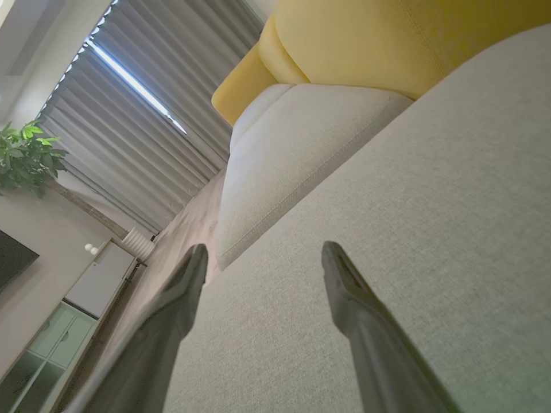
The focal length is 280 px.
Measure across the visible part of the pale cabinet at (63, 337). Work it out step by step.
Physical span ≈ 33.8 cm
Opposite edges: (43, 323), (83, 351)
Span in pixels = √((83 - 43)² + (351 - 323)²) = 49 px
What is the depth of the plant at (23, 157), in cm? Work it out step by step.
Physical span ≈ 67.3 cm
Opposite edges: (22, 189), (26, 123)
Span in pixels = √((26 - 22)² + (189 - 123)²) = 66 px
Depth = focal length · physical span / span in pixels = 280 · 67.3 / 66 = 285.5 cm
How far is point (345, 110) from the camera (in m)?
0.62
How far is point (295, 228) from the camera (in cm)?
37.7
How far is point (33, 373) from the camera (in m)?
1.81
